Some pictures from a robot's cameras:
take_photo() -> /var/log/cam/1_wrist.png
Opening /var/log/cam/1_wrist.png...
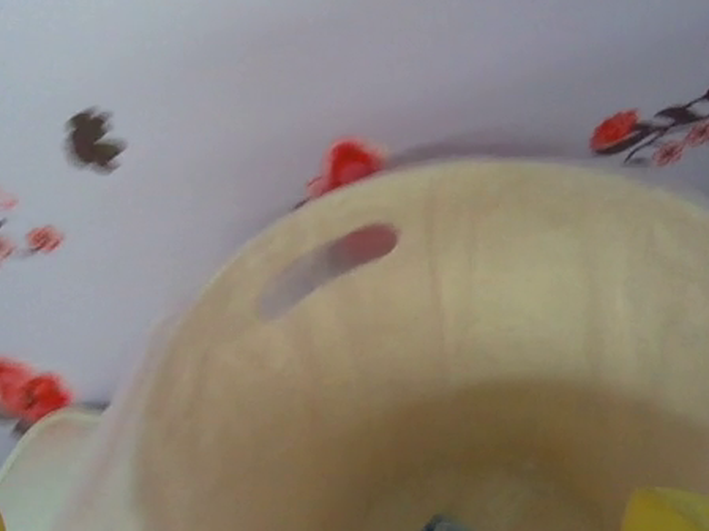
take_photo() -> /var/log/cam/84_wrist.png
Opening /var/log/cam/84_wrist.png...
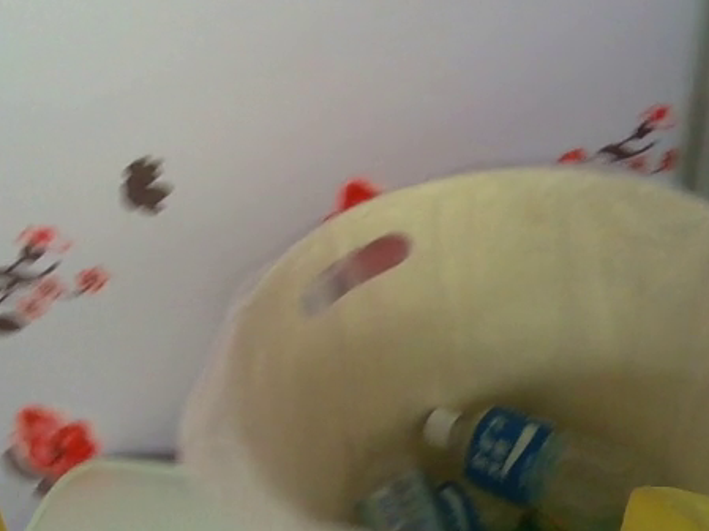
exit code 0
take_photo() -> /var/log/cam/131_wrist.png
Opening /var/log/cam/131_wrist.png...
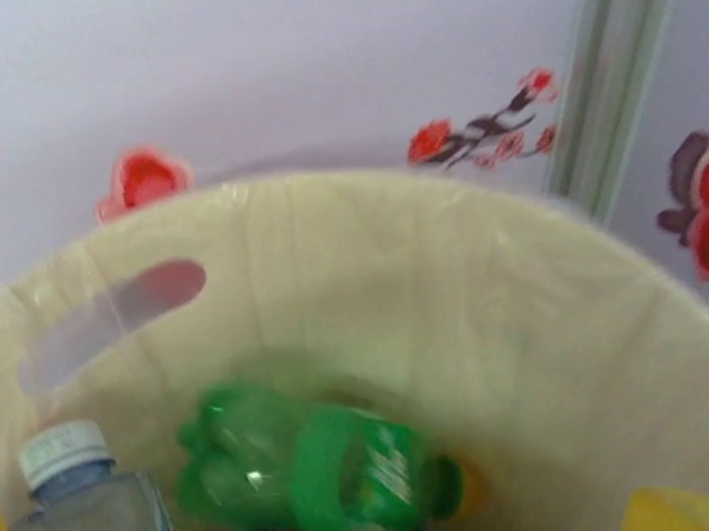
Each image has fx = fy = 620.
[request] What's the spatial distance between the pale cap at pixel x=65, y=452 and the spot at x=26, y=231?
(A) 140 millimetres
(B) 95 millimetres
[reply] (A)
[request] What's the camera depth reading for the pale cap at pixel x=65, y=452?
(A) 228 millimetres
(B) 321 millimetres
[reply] (A)
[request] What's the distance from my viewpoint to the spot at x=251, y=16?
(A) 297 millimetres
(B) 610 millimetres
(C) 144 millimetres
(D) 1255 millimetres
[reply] (A)
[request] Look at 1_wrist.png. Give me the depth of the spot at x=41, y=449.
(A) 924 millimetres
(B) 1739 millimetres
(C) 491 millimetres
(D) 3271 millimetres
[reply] (C)
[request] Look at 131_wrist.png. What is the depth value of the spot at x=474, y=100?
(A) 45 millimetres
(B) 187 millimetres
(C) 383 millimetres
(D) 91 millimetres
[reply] (C)
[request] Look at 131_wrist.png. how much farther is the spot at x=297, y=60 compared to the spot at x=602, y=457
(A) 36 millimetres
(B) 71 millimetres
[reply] (B)
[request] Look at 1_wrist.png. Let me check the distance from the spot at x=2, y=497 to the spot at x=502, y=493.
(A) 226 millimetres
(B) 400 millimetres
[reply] (B)
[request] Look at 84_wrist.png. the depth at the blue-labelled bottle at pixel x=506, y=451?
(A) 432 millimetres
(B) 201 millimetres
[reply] (A)
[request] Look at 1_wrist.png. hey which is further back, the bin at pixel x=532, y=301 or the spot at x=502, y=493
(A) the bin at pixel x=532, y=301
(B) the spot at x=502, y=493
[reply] (B)
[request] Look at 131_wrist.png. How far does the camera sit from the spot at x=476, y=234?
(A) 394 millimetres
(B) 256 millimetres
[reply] (B)
